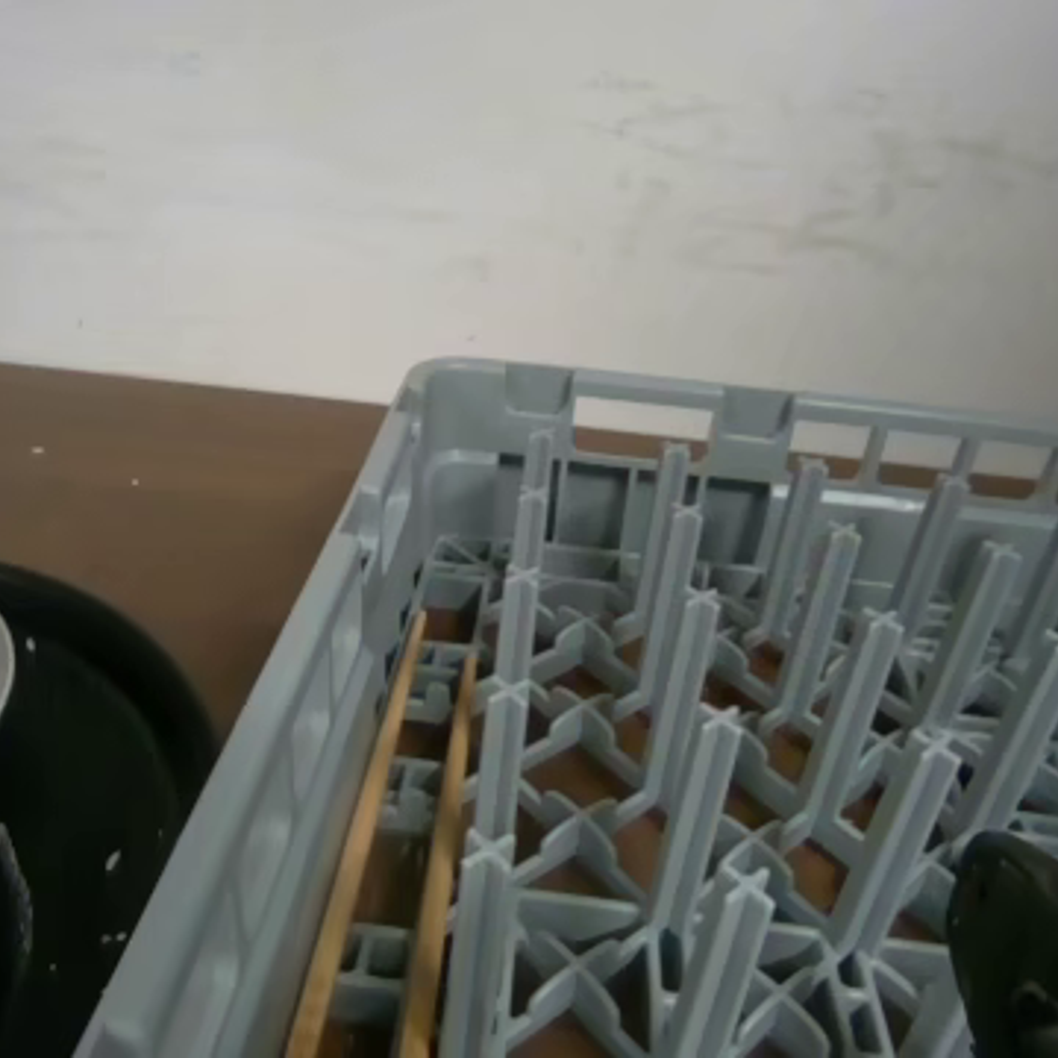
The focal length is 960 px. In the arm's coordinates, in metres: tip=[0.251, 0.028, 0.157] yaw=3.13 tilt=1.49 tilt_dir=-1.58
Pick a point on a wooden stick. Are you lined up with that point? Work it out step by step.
Wooden stick: at (321, 974)
Where the gripper would land if lowered vertically: below the image
Gap right in the image ≈ -0.031 m
Gap up in the image ≈ 0.094 m
Image right, in the arm's axes = (cos(yaw), sin(yaw)) = (cos(3.13), sin(3.13)) = (-1.000, 0.012)
Image up, in the arm's axes = (-sin(yaw), cos(yaw)) = (-0.012, -1.000)
Move = gap right · image right + gap up · image up = -0.031 · (-1.000, 0.012) + 0.094 · (-0.012, -1.000) = (0.030, -0.094) m
Goal = tip + move = (0.251, 0.028) + (0.030, -0.094) = (0.281, -0.066) m
Length of the move = √(0.030² + (-0.094)²) = 0.099 m
Lined up (within 0.02 m)? 0.099 ≥ 0.02, so no
